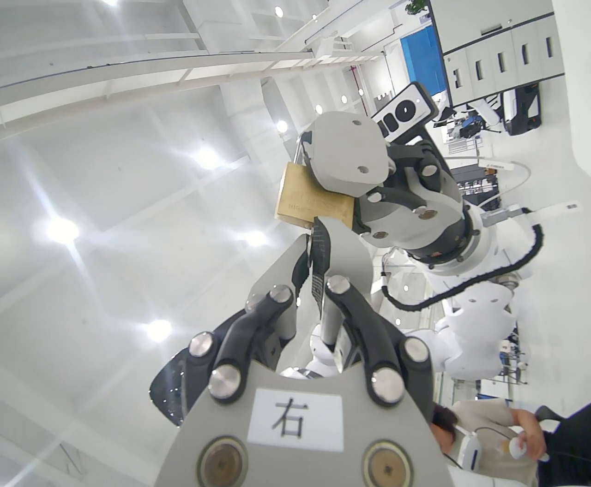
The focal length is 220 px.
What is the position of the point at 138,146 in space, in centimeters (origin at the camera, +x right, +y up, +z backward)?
(-190.1, 104.5, -261.7)

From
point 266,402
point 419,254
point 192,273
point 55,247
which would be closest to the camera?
point 266,402

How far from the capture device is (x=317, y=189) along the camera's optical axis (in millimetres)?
135

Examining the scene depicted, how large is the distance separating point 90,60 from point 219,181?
2.001m

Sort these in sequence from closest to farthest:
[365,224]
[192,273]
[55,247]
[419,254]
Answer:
[365,224] < [419,254] < [55,247] < [192,273]

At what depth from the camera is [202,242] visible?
10.085 feet

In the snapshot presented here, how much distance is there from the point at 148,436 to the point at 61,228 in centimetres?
247.7

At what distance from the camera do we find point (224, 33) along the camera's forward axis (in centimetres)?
343.5

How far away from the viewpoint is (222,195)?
3.356m

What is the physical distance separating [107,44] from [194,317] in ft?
11.719

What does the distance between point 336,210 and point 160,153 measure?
3339 millimetres

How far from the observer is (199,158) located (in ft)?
10.361

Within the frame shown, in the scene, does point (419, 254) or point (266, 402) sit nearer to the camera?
point (266, 402)

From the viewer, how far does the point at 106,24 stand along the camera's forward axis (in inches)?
94.52

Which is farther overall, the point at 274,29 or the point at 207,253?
the point at 274,29

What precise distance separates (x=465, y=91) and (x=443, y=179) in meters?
1.857

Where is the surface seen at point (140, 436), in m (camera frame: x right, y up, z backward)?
(-1.733, -2.320, -2.254)

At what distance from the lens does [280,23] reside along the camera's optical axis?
4412 mm

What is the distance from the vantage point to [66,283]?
2026 mm

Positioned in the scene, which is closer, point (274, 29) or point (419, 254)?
point (419, 254)

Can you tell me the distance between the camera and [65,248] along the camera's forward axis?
202.7 centimetres

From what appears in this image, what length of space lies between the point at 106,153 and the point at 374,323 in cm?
325.8

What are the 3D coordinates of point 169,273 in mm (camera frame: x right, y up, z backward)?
(-1550, -514, -2719)
